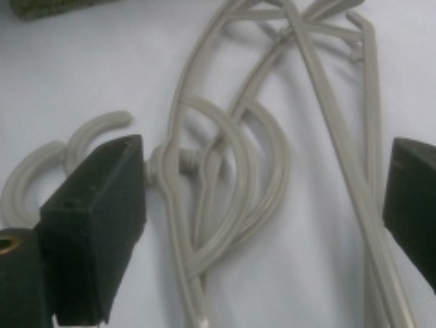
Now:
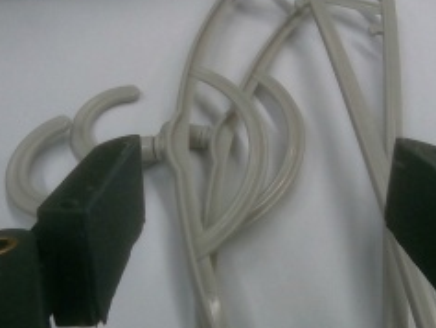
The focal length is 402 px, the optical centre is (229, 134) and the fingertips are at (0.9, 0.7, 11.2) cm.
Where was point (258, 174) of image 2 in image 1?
[245, 195]
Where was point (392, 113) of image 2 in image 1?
[372, 134]
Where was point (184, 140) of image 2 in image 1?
[175, 164]
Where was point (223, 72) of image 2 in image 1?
[212, 99]
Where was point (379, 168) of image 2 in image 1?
[359, 190]
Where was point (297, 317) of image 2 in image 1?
out of view
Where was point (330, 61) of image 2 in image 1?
[312, 86]
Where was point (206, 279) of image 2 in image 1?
[196, 299]
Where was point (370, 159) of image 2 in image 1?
[351, 181]
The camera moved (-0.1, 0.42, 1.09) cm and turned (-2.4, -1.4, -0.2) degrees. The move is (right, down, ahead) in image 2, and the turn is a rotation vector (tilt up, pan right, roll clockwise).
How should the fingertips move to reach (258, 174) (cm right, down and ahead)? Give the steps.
Same point in image 1: (245, 195)
Lens distortion: small
With the camera's turn undone = (245, 195) rotated by (2.4, 1.4, 0.2) degrees = (255, 178)
Shift in y = 178 - 174 = 4 px, too small to triangulate
Depth ≈ 21.3 cm
Right of the camera = (x - centre x) * depth / focal length = (258 - 229) * 21.3 / 402 = 1.5 cm
Down from the camera = (y - centre y) * depth / focal length = (174 - 134) * 21.3 / 402 = 2.1 cm
From the fingertips = (right, down, depth) - fingertips = (1.5, 2.1, 21.3) - (0.9, 0.7, 11.2) = (0.6, 1.4, 10.1) cm
If I closed now, would that point be between the fingertips? no
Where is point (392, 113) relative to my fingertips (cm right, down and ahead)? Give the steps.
Same point in image 1: (372, 134)
Lens distortion: small
With the camera's turn undone = (372, 134) rotated by (2.4, 1.4, 0.2) degrees = (383, 118)
Shift in x = 383 - 392 = -9 px, too small to triangulate
Depth ≈ 24.7 cm
Right of the camera = (x - centre x) * depth / focal length = (392 - 229) * 24.7 / 402 = 10.0 cm
Down from the camera = (y - centre y) * depth / focal length = (113 - 134) * 24.7 / 402 = -1.3 cm
From the fingertips = (right, down, depth) - fingertips = (10.0, -1.3, 24.7) - (0.9, 0.7, 11.2) = (9.1, -2.0, 13.5) cm
If I closed now, would that point be between the fingertips? no
